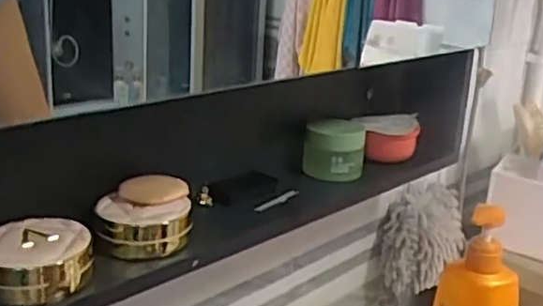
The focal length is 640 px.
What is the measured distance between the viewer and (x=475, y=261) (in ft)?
2.215

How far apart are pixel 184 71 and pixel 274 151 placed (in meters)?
2.139

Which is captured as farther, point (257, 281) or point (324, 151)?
point (257, 281)

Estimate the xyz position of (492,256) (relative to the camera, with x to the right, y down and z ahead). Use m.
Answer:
(0.235, 0.110, 0.671)

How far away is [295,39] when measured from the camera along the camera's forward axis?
2.423 m

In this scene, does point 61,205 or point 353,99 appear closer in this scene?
point 61,205

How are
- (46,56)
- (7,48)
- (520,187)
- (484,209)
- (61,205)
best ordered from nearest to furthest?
(61,205) < (484,209) < (7,48) < (520,187) < (46,56)

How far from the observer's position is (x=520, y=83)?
1.076m

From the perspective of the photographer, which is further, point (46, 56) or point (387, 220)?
point (46, 56)

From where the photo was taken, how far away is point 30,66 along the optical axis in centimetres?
75.6

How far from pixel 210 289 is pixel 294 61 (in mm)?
1905

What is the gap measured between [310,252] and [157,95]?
204.8 cm

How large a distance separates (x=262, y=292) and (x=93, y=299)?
31.0 cm

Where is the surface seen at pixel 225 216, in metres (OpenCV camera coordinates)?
(-0.040, 0.055, 0.564)

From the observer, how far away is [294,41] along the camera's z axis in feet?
7.985

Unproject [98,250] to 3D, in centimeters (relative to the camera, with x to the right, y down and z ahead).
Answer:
(-12.8, 7.2, 48.3)

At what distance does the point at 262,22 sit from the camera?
2523mm

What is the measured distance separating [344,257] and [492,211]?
0.764 feet

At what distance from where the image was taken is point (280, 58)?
8.390 ft

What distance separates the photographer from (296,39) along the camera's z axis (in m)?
2.419

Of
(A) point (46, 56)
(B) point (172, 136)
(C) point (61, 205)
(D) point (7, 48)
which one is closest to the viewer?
(C) point (61, 205)

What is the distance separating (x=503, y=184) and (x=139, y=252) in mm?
558

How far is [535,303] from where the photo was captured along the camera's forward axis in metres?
0.832
